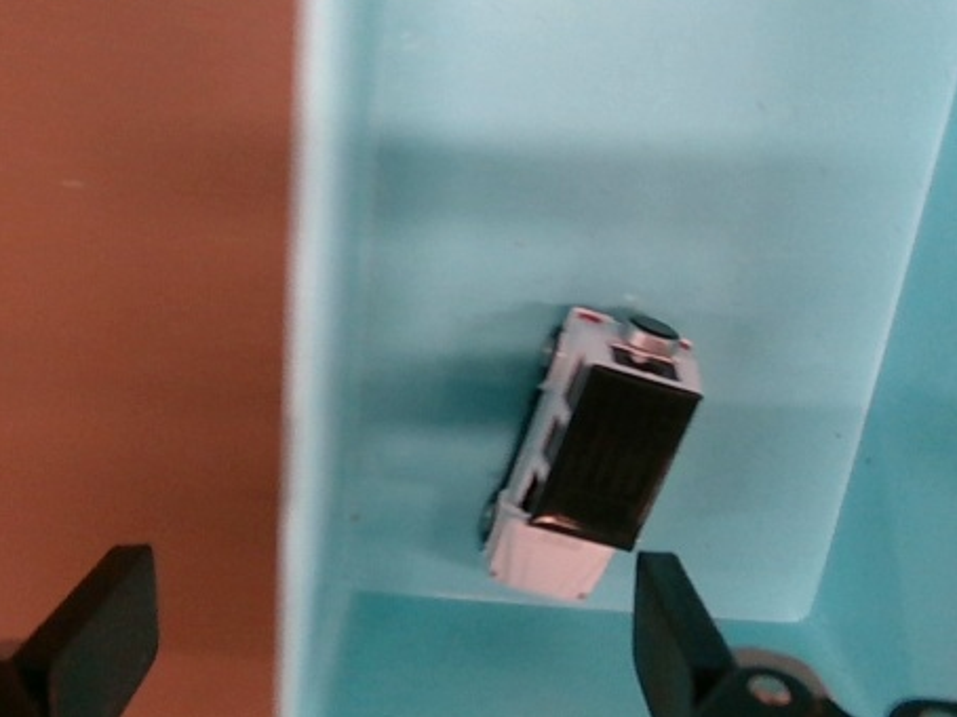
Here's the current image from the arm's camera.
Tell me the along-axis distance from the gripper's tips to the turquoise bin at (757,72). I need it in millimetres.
~155 mm.

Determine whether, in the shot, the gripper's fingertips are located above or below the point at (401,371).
Below.

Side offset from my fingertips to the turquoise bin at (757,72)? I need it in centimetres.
12.6 cm right.

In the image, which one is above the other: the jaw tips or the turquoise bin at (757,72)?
The turquoise bin at (757,72).

